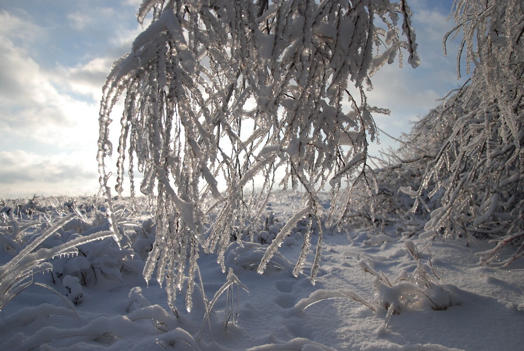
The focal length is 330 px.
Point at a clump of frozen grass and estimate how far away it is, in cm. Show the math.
Position in the image: (395, 290)
Opposite edges: (295, 304), (444, 286)
Span in the image = sqrt((444 - 295)**2 + (304 - 286)**2) = 150 px
Actual span ~ 60.0 cm
Depth = focal length * actual span / span in the image = 330 * 60.0 / 150 = 132.0 cm
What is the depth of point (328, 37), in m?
0.72
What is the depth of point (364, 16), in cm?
69.2
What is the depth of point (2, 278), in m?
1.05
